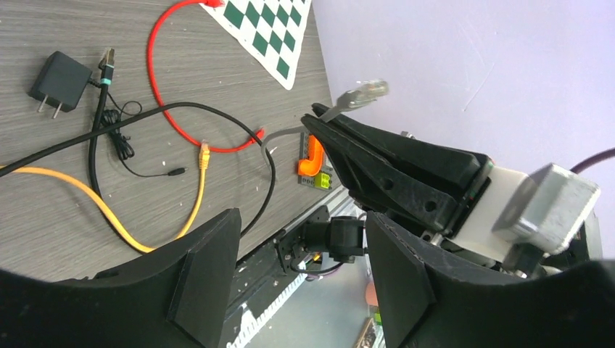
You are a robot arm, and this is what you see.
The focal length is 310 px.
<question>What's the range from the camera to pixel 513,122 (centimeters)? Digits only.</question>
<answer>68.6</answer>
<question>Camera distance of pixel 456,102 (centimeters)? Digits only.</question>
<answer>72.7</answer>
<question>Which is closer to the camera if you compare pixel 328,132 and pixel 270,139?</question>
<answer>pixel 328,132</answer>
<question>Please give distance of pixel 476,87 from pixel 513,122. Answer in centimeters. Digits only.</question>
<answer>11.2</answer>
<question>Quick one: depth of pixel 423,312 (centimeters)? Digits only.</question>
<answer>7.5</answer>
